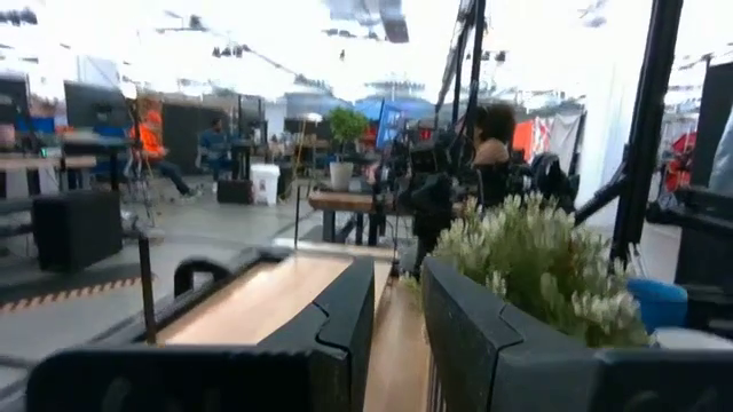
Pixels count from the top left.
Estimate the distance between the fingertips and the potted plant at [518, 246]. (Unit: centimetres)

It measures 17.7 centimeters.

